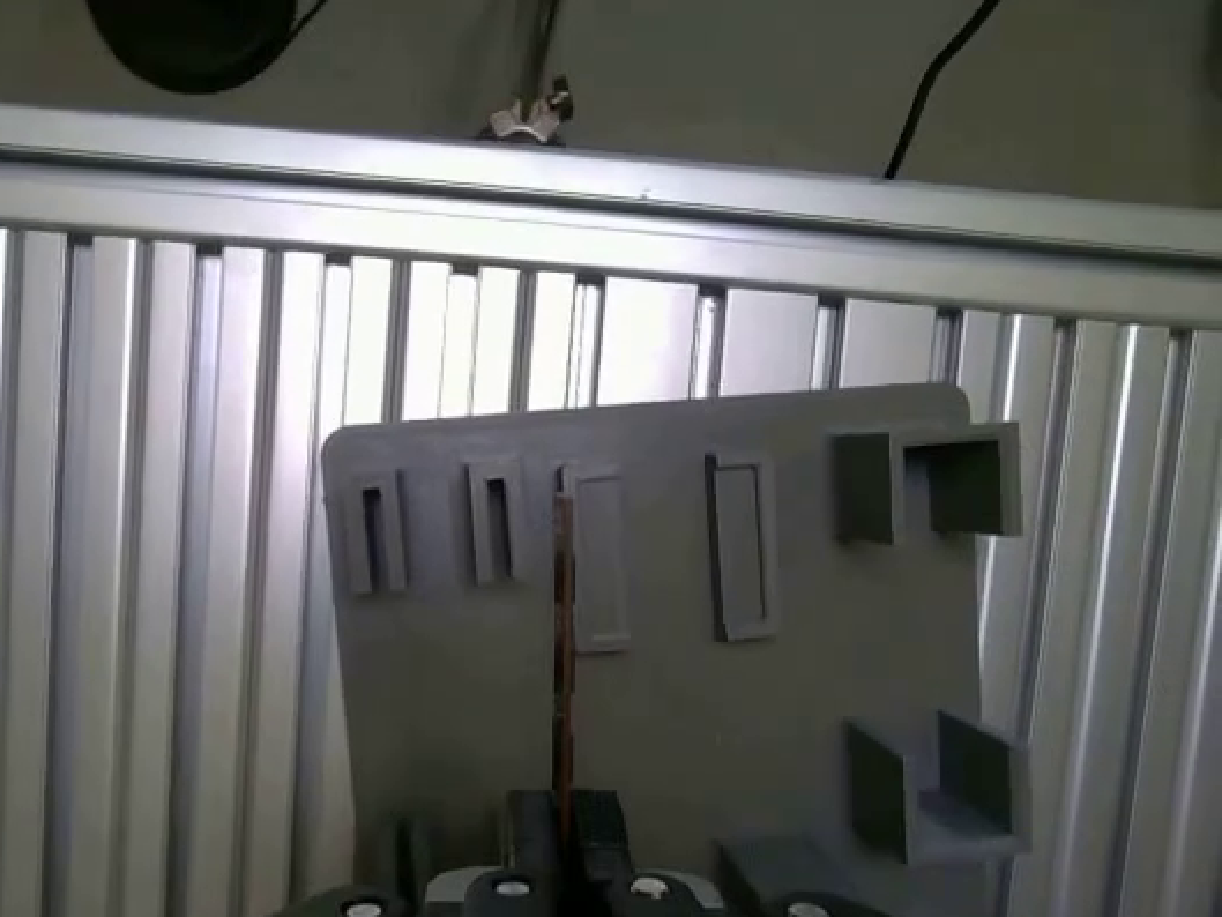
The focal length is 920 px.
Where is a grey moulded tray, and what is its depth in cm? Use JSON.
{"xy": [777, 675], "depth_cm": 29.2}
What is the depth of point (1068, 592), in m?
0.303
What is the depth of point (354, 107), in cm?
104.5
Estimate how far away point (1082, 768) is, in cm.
30.8
